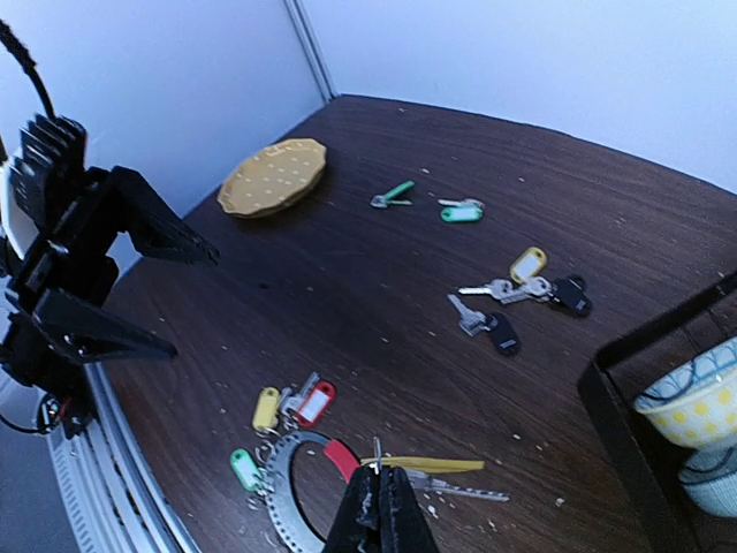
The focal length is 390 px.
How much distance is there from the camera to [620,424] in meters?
0.202

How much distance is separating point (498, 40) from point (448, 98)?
163mm

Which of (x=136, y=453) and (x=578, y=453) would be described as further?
(x=136, y=453)

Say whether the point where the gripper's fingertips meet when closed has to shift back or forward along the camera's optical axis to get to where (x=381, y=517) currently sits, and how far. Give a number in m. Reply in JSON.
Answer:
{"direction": "back", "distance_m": 0.022}

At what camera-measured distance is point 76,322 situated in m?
0.158

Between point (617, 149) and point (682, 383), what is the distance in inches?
14.42

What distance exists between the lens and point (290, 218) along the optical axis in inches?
21.94

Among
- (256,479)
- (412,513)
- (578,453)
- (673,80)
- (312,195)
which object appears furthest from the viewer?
(312,195)

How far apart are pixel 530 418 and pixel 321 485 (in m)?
0.188

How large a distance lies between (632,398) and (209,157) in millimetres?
791

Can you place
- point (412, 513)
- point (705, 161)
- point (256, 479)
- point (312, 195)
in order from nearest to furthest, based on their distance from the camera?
point (412, 513), point (256, 479), point (705, 161), point (312, 195)

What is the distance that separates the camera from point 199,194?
2.420 feet

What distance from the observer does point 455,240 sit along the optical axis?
445 millimetres

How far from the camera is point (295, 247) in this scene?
0.513m

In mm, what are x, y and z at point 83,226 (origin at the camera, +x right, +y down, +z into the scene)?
(-162, -26, 176)

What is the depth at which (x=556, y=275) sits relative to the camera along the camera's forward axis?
37.6 centimetres

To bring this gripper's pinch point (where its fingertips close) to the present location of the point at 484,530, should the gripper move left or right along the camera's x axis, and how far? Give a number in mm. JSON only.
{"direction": "right", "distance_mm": 83}

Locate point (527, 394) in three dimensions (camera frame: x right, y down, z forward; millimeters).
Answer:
(133, 105, 310)

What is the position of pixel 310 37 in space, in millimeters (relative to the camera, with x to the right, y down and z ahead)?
(-138, -513, 739)

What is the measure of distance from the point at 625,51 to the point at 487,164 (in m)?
0.252

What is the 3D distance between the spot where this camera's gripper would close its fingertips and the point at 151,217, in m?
0.197

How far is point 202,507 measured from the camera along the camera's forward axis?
0.312 m

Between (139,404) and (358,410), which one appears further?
(139,404)

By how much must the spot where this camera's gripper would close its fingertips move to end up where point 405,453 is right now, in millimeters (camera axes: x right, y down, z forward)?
(26, 98, 216)

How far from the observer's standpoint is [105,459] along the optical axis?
37.1 cm

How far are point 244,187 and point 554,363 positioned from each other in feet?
1.787

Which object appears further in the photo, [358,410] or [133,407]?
[133,407]
